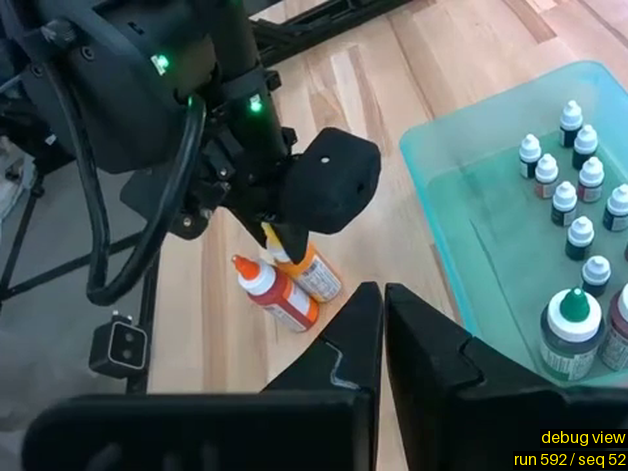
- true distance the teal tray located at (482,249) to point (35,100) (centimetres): 34
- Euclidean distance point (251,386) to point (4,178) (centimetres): 301
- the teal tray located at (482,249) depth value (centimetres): 38
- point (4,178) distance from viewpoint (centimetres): 274
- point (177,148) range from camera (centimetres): 20
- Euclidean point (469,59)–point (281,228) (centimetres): 36
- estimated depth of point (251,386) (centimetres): 40
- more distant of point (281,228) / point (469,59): point (469,59)
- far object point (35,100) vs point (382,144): point (382,144)
